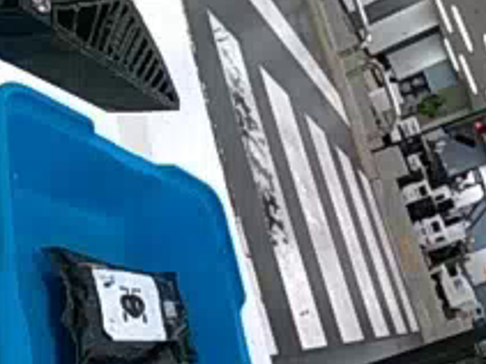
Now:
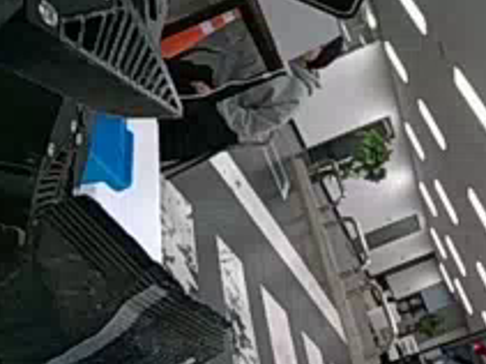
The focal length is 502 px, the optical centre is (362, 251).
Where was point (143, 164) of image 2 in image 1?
out of view
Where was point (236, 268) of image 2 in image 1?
[232, 48]
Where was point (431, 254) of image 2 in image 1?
[436, 28]
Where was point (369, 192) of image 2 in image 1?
out of view
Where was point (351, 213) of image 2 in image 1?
out of view
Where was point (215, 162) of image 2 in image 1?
out of view
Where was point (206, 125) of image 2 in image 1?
out of view
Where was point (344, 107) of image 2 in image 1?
out of view
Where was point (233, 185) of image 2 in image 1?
out of view
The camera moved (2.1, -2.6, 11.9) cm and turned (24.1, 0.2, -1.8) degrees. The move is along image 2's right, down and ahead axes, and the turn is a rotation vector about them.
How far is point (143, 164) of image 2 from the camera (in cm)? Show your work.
Same point in image 1: out of view, so can't triangulate
Depth by eye: about 80.7 cm
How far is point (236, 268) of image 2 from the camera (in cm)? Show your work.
Same point in image 1: (232, 48)
Lens distortion: small
Corrected for the turn = (232, 48) rotated by (-24.1, -0.2, 1.8) degrees = (243, 266)
Parallax in x = 243 - 236 = 7 px, too small to triangulate
Depth by eye: about 358.4 cm
